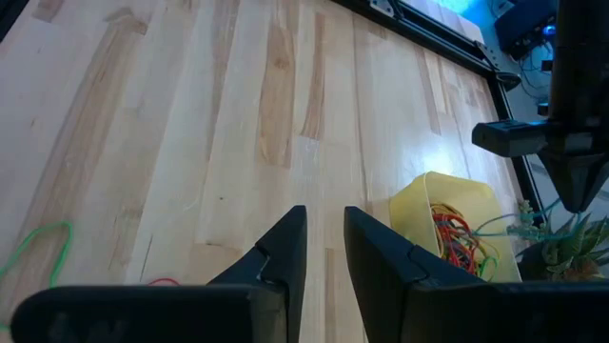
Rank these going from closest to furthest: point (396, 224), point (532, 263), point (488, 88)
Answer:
point (396, 224), point (532, 263), point (488, 88)

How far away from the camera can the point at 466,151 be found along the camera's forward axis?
51.9 centimetres

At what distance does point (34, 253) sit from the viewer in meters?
0.217

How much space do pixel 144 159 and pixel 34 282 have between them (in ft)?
0.382

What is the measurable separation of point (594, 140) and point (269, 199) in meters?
0.293

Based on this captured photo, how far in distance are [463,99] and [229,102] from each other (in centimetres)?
45.9

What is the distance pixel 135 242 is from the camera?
24.8 centimetres

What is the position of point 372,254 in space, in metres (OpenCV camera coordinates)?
(0.018, 0.022, 0.080)

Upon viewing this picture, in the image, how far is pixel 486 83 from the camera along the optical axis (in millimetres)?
658

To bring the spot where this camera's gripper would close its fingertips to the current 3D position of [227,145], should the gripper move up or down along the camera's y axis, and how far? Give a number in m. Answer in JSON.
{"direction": "up", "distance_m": 0.043}

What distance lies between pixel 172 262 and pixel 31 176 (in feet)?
0.406

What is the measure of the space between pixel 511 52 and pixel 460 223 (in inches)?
138.47

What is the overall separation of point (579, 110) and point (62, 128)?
1.417 ft

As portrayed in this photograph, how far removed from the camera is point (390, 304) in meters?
0.070

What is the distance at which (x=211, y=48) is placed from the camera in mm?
361

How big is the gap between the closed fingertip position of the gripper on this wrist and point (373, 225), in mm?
22

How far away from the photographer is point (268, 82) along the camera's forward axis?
380mm

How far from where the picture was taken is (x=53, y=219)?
0.753ft

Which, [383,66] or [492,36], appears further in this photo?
[492,36]

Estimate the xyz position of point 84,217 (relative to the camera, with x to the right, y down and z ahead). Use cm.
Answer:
(-17.0, 3.7, 23.9)

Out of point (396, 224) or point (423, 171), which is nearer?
point (396, 224)

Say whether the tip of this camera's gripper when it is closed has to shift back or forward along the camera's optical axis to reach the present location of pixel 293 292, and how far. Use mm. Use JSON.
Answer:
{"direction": "back", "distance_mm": 49}

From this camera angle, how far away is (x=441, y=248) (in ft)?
1.135

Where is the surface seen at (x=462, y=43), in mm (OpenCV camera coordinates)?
(334, -263, 643)

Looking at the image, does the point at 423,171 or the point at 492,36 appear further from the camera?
the point at 492,36

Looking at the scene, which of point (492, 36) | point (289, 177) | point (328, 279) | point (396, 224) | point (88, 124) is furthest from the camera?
point (492, 36)

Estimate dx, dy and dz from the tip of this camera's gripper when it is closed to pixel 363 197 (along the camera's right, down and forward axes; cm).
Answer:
(6.2, 1.6, 26.7)
